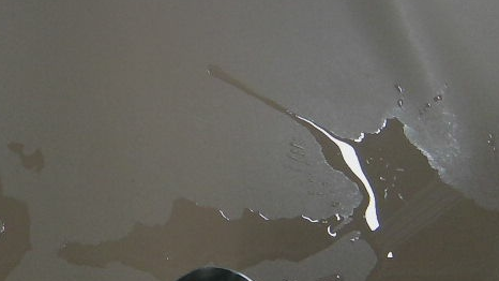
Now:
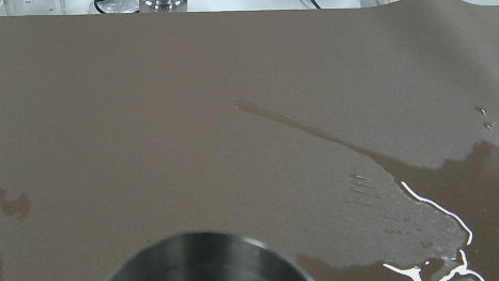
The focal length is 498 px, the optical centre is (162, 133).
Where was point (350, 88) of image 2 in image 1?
[302, 59]
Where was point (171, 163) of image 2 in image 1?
[154, 125]
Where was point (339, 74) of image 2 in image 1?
[295, 43]
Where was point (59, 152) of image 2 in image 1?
[62, 110]
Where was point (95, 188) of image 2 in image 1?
[94, 145]
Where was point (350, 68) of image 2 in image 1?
[305, 37]
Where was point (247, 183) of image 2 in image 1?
[213, 147]
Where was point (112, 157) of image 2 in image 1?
[107, 117]
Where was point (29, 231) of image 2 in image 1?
[45, 182]
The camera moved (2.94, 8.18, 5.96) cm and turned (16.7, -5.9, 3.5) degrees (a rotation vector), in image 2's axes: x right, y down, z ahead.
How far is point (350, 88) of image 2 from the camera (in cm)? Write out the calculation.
Match in image 1: (302, 59)
Lens distortion: small
Corrected for the turn = (302, 59) rotated by (-16.7, 5.9, -3.5) degrees = (358, 195)
Shift in y = 195 - 88 = 107 px
Pixels from centre = 195 - 133 = 62 px
Depth = (focal length * move down - pixels from centre * move ahead) / shift = (498 * 8.18 - 62 * 5.96) / 107 = (4073.64 - 369.52) / 107 = 3704.12 / 107 = 34.6 cm
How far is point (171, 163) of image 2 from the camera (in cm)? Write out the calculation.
Match in image 1: (154, 125)
Lens distortion: small
Corrected for the turn = (154, 125) rotated by (-16.7, 5.9, -3.5) degrees = (211, 273)
Shift in y = 273 - 163 = 110 px
Pixels from centre = 273 - 133 = 140 px
Depth = (focal length * move down - pixels from centre * move ahead) / shift = (498 * 8.18 - 140 * 5.96) / 110 = (4073.64 - 834.4) / 110 = 3239.24 / 110 = 29.4 cm
